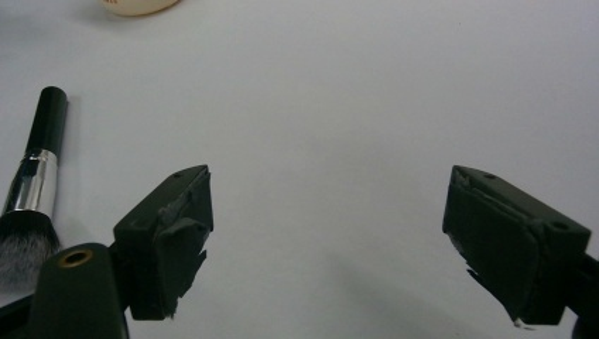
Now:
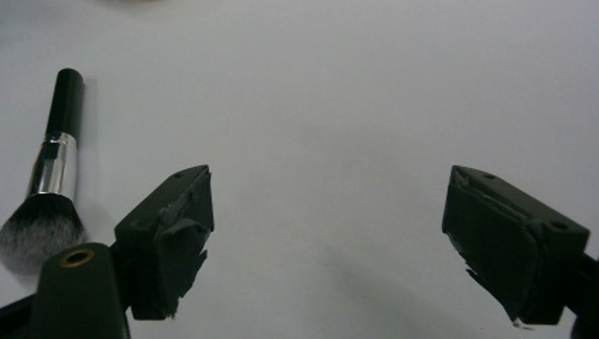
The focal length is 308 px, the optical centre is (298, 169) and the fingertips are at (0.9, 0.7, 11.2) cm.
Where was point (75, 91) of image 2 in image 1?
[58, 108]
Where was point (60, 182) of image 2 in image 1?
[37, 199]
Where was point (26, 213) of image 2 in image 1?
out of view
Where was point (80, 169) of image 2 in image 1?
[60, 186]
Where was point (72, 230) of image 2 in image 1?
[47, 247]
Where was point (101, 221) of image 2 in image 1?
[78, 236]
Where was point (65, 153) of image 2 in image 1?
[45, 170]
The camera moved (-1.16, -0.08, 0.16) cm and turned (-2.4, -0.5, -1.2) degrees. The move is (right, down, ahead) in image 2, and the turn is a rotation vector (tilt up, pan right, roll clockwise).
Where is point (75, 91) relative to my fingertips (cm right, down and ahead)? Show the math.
Same point in image 1: (58, 108)
Lens distortion: small
Without the rotation = (58, 108) rotated by (2.4, 0.5, 1.2) degrees = (61, 90)
Shift in x = 61 − 75 = -14 px
Pixels from centre = 61 − 298 = -237 px
Depth = (focal length × move right − pixels from centre × move ahead) / shift = (308 × (-1.16) − (-237) × 0.16) / (-14) = (-357.28 − (-37.92)) / (-14) = -319.36 / (-14) = 22.8 cm
Right of the camera ≈ -16.7 cm
Down from the camera ≈ -5.8 cm
Offset = (right, down, depth) − fingertips = (-16.7, -5.8, 22.8) − (0.9, 0.7, 11.2) = (-17.6, -6.5, 11.6) cm
Would closing now pinch that exact spot? no
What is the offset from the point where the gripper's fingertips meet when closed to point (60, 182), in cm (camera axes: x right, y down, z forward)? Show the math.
Same point in image 1: (37, 199)
Lens distortion: small
Without the rotation = (37, 199) rotated by (2.4, 0.5, 1.2) degrees = (42, 180)
Shift in x = 42 − 60 = -18 px
Pixels from centre = 42 − 298 = -256 px
Depth = (focal length × move right − pixels from centre × move ahead) / shift = (308 × (-1.16) − (-256) × 0.16) / (-18) = (-357.28 − (-40.96)) / (-18) = -316.32 / (-18) = 17.6 cm
Right of the camera ≈ -13.8 cm
Down from the camera ≈ 0.8 cm
Offset = (right, down, depth) − fingertips = (-13.8, 0.8, 17.6) − (0.9, 0.7, 11.2) = (-14.7, 0.1, 6.4) cm
Would closing now pinch that exact spot? no
